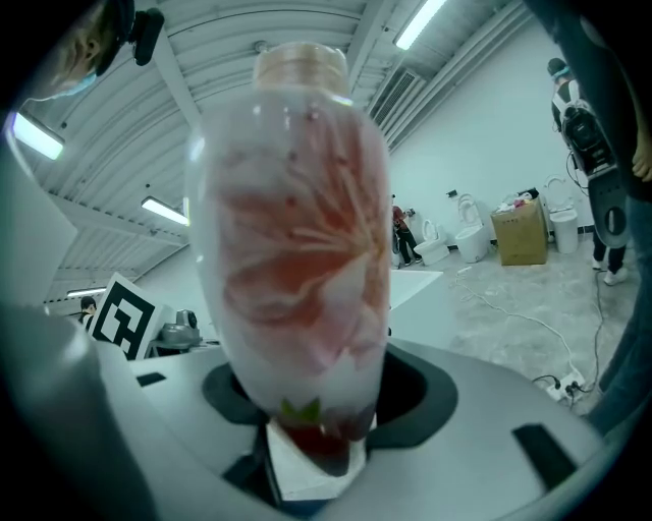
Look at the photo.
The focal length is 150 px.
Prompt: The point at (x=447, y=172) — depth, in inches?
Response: Depth: 84.4 inches.

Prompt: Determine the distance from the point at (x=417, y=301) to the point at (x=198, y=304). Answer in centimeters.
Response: My estimate is 445.3 centimeters.

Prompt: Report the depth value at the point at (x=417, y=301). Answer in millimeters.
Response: The camera is 889 millimeters from the point at (x=417, y=301).

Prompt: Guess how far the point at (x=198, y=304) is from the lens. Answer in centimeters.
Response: Somewhere near 306.9 centimeters.

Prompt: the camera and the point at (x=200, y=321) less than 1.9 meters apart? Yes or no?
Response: No.

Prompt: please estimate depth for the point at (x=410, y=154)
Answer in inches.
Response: Its depth is about 103.7 inches.

